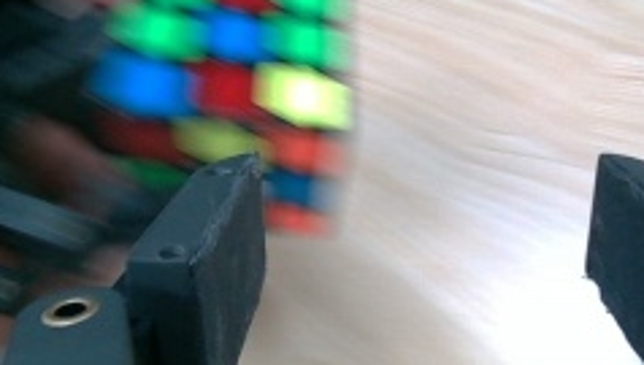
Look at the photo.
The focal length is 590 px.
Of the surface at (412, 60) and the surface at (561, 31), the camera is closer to the surface at (561, 31).
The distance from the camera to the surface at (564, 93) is 25.7cm.
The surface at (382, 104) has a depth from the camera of 32.0cm.
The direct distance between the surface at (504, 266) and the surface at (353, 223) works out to 7.9cm.
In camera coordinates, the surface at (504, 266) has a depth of 21.8cm.
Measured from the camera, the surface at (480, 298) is 21.5cm away.
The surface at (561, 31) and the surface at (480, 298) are 15.1cm apart.
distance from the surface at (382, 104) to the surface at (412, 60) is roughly 3.5cm
